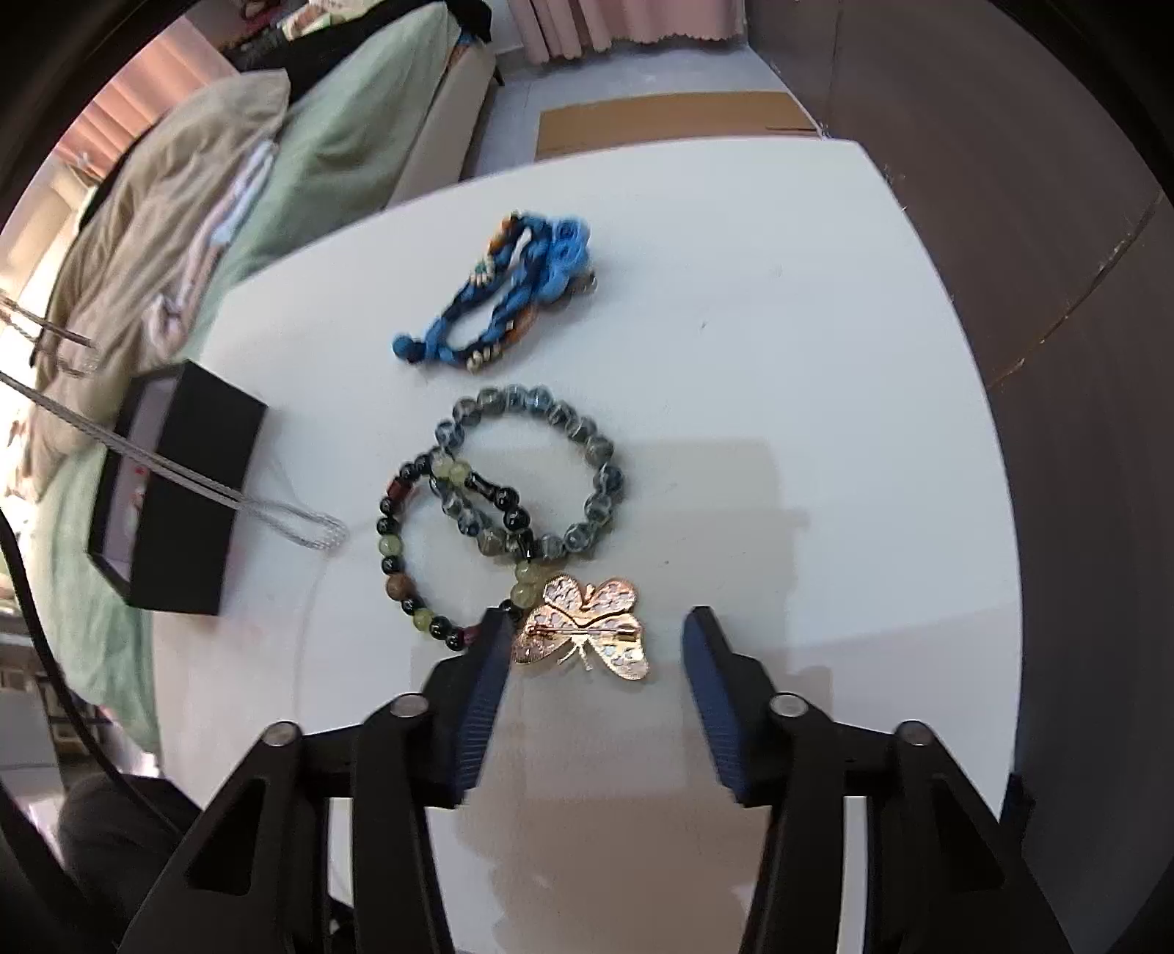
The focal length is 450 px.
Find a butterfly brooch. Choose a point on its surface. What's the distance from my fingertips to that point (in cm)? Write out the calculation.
Where the fingertips would meet: pixel (596, 629), depth ≈ 12.9 cm
Butterfly brooch: pixel (572, 614), depth ≈ 13.3 cm
Ahead = object depth - fingertip depth = 13.3 - 12.9 = 0.4 cm
Right of the fingertips ≈ -0.7 cm
Down from the fingertips ≈ -0.4 cm
Total distance = sqrt(ahead^2 + right^2 + down^2) = sqrt(0.4^2 + (-0.7)^2 + (-0.4)^2) = 0.9 cm
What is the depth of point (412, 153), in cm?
52.5
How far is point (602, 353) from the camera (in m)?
0.15
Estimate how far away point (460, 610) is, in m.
0.14
